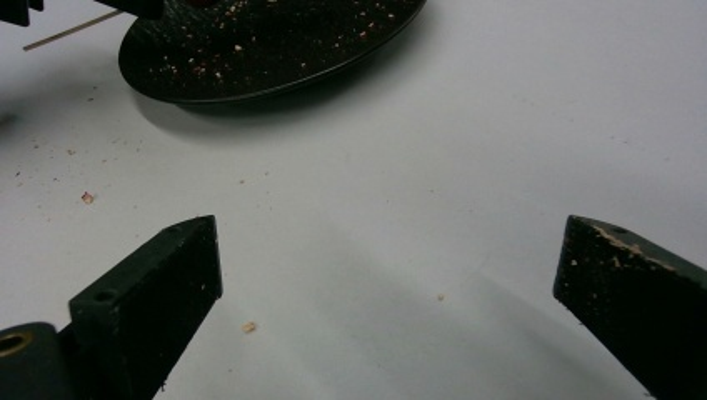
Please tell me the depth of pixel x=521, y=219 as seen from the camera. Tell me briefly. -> Pixel x=521, y=219 lies at roughly 13.8 cm from the camera.
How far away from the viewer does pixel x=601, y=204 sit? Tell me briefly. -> Pixel x=601, y=204 is at a depth of 13.6 cm.
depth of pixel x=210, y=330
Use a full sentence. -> In this image, the depth of pixel x=210, y=330 is roughly 13.2 cm.
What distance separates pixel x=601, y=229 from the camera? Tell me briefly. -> The image puts pixel x=601, y=229 at a depth of 7.6 cm.
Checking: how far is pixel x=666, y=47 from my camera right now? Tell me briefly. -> The camera sees pixel x=666, y=47 at a depth of 18.0 cm.
